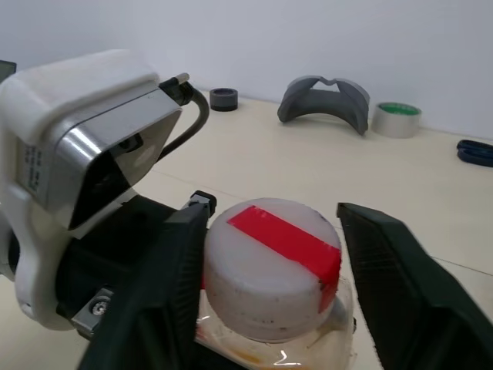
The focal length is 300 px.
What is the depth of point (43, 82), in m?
0.078
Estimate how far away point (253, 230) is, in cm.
8.9
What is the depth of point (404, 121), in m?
0.518
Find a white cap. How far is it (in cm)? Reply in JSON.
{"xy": [266, 296], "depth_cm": 7.5}
